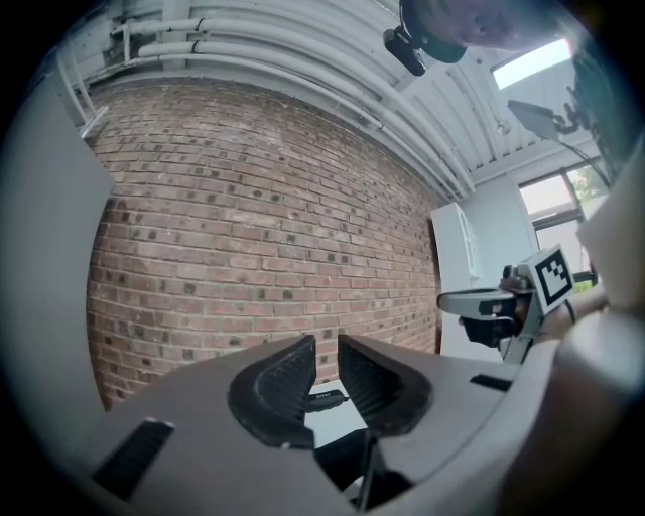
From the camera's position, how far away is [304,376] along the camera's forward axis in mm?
93

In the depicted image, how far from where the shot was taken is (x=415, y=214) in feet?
4.04

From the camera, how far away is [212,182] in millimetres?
509

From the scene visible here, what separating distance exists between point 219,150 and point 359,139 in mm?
1058

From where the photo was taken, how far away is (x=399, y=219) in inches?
42.32

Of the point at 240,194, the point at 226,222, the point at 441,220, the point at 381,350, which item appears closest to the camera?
the point at 381,350

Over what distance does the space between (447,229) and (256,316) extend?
157.2cm

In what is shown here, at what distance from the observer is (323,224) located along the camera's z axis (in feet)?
2.39

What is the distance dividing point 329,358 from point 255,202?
765 millimetres

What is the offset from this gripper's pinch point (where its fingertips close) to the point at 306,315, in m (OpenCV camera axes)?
(-0.079, 0.190, 0.502)

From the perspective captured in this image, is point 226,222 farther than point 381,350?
Yes

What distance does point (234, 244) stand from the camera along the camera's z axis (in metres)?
0.53

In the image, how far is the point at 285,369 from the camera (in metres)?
0.07

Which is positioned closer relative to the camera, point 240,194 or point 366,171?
point 240,194

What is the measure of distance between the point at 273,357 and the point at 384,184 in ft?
4.19

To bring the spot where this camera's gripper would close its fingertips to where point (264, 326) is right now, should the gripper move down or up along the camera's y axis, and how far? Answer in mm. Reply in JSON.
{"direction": "down", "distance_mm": 205}

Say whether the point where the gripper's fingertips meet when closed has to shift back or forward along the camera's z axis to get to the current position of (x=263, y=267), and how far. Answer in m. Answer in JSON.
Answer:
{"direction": "forward", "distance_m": 0.454}

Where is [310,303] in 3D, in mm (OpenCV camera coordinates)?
(-55, 196, 630)

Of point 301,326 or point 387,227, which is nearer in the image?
point 301,326

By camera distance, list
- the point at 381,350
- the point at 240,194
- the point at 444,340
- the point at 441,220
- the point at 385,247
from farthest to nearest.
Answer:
1. the point at 441,220
2. the point at 444,340
3. the point at 385,247
4. the point at 240,194
5. the point at 381,350

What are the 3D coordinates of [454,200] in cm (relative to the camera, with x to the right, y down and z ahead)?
(216.0, -96.6, 196.9)

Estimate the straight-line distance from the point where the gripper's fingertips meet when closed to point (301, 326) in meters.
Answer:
0.54

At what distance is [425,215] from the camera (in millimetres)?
1353

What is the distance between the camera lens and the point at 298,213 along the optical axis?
0.68 metres

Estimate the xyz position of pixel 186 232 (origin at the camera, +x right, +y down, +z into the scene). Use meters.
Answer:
(-0.505, -0.096, 0.444)

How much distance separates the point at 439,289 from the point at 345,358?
1.62m

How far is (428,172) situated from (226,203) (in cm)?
218.5
